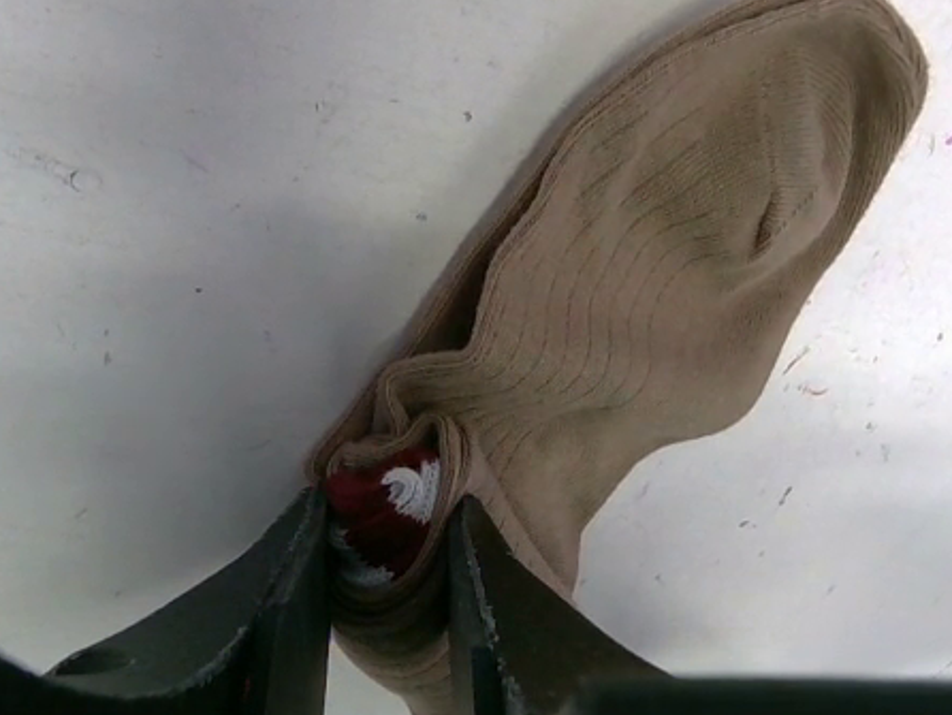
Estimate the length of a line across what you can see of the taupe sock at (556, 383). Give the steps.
True size ≈ 14.8 cm
Edges: (339, 632), (887, 5)
Size in pixels = √((887 - 339)² + (632 - 5)²) = 833 px
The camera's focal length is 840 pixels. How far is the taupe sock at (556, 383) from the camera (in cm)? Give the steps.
Distance from the camera = focal length × true size / size in pixels = 840 × 14.8 / 833 = 14.9 cm
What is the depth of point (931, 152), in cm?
19.3
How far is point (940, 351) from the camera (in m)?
0.245
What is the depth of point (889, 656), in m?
0.364
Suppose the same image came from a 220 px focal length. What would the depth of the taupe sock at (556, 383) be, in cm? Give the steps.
Distance from the camera = focal length × true size / size in pixels = 220 × 14.8 / 833 = 3.9 cm
